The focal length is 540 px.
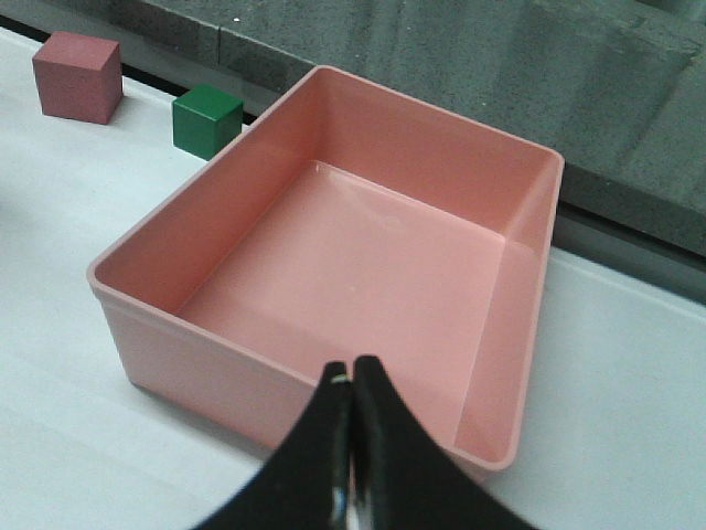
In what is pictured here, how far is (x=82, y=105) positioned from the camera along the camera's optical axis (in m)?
0.526

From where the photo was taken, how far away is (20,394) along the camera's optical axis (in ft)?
1.104

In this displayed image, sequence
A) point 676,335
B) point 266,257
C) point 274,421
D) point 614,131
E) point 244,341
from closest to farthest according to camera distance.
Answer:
point 274,421 → point 244,341 → point 266,257 → point 676,335 → point 614,131

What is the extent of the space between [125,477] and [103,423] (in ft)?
0.124

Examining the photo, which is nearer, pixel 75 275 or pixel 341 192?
pixel 75 275

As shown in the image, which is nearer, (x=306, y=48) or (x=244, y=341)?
(x=244, y=341)

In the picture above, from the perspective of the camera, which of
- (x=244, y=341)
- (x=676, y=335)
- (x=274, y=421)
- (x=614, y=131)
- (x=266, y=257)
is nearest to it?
(x=274, y=421)

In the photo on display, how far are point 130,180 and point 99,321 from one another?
159 mm

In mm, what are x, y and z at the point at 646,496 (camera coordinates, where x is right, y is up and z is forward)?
(207, -170, 381)

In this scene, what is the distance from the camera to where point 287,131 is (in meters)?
0.475

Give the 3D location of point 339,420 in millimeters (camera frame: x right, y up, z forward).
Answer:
(-2, -27, 87)

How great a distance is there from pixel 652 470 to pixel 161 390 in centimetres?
34.9

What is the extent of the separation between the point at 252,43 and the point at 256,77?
0.112 feet

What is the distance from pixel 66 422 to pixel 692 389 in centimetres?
47.7

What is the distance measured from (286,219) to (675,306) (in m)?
0.385

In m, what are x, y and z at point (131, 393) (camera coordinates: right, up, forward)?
(-0.140, -0.091, 0.351)

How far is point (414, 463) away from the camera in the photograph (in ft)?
0.245

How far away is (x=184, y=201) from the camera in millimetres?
352

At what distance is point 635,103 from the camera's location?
2.074 feet

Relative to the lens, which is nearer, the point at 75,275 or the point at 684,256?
the point at 75,275

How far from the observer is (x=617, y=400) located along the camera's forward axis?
435mm

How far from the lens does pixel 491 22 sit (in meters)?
0.717

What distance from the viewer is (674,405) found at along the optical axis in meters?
0.444
